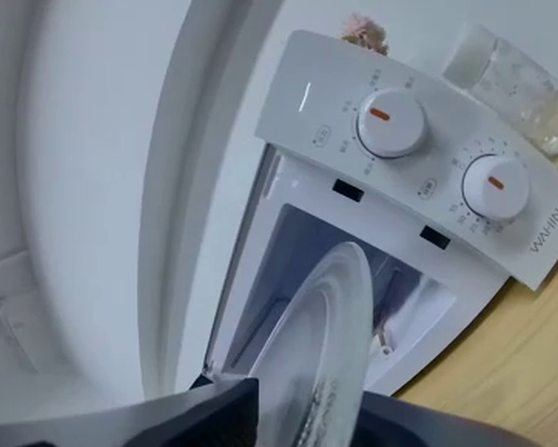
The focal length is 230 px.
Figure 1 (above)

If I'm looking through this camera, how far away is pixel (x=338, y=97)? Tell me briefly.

14 cm.

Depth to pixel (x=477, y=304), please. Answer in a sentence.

I'd say 16 cm.

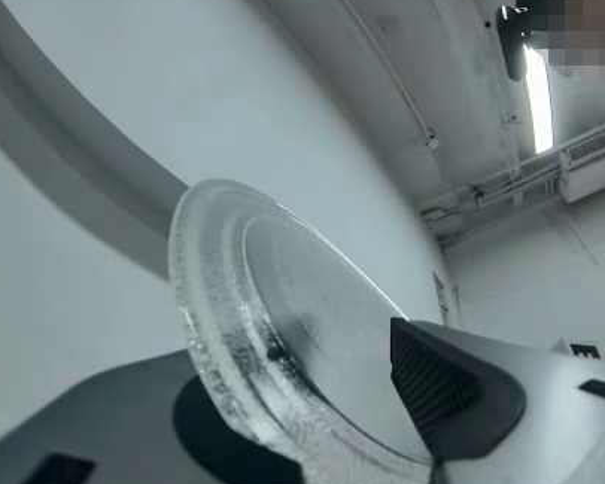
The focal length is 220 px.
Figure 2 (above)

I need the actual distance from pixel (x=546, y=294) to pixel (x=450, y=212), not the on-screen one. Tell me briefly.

Around 153 cm, point to point.

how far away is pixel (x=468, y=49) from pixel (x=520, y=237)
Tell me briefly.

Roughly 240 cm in a straight line.

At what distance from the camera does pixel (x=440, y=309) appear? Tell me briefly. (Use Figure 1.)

About 18 cm.

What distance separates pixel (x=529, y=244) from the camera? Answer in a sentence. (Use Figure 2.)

The camera is 198 cm from pixel (x=529, y=244).

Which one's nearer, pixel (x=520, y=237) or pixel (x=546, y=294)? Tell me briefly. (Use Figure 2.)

Closer: pixel (x=546, y=294)

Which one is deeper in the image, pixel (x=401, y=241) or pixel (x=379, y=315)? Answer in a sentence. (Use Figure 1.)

Pixel (x=379, y=315) is farther.

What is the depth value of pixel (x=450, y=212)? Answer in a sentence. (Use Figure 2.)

I'd estimate 239 cm.

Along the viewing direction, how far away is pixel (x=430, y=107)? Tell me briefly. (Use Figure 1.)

Maybe 12 cm.

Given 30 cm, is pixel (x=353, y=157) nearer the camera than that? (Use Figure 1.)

Yes.

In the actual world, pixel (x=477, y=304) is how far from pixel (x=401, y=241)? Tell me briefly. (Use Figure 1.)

Close to 9 cm.

